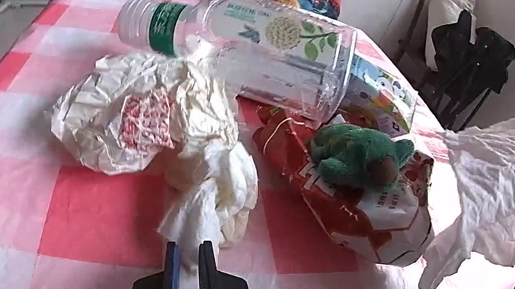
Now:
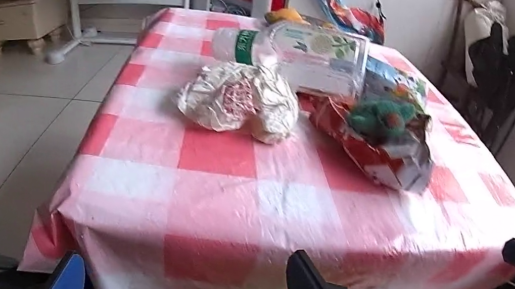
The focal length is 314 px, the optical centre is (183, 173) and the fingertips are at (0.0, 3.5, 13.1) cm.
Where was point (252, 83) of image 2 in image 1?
[172, 97]
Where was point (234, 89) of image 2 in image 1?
[142, 107]
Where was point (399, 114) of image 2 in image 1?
[393, 159]
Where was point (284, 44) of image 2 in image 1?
[226, 28]
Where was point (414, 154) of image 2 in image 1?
[409, 225]
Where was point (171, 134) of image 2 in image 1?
[37, 183]
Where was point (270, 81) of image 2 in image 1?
[201, 95]
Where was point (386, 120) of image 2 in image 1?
[375, 170]
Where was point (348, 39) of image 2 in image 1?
[321, 25]
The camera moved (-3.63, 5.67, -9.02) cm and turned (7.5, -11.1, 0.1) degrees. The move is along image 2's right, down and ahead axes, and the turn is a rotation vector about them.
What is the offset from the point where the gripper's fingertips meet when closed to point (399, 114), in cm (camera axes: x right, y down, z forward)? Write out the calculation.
In image 1: (393, 159)
Lens distortion: too large to triangulate
Depth: about 20.5 cm
Right of the camera: about 17.3 cm
Down from the camera: about -4.8 cm
From the fingertips = (right, down, depth) - fingertips = (17.3, -4.8, 20.5) - (0.0, 3.5, 13.1) = (17.3, -8.3, 7.4) cm
Would the fingertips close on that exact spot? no
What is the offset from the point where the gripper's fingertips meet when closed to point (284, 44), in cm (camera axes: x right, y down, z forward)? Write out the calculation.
In image 1: (226, 28)
Lens distortion: too large to triangulate
Depth: about 26.5 cm
Right of the camera: about 9.4 cm
Down from the camera: about -12.1 cm
From the fingertips = (right, down, depth) - fingertips = (9.4, -12.1, 26.5) - (0.0, 3.5, 13.1) = (9.4, -15.6, 13.4) cm
Would the fingertips close on that exact spot? no
